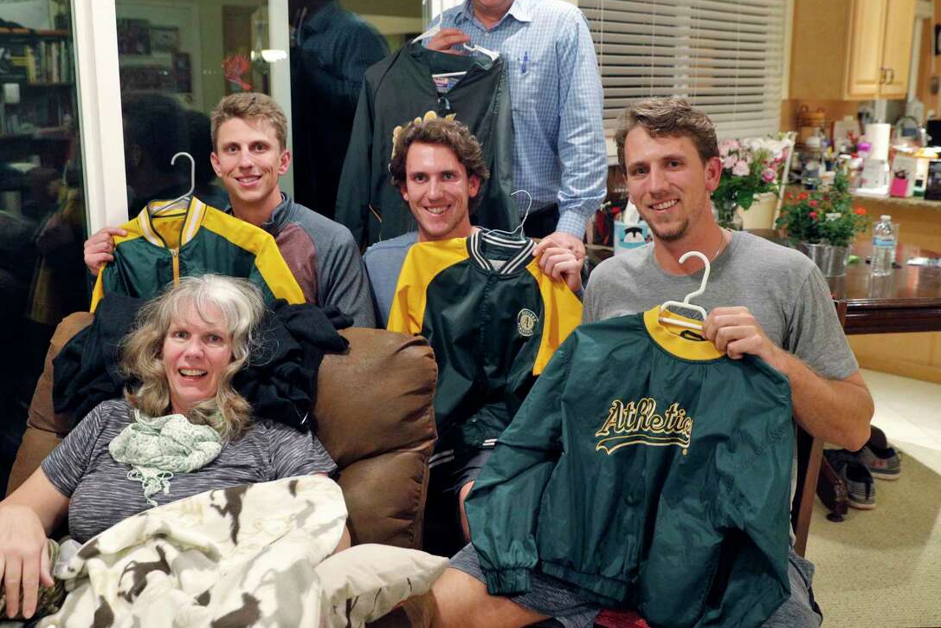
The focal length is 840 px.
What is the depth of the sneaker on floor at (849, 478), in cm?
311.3
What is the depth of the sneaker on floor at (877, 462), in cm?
333.4
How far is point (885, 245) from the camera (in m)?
3.133
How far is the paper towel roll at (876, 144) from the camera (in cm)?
539.1
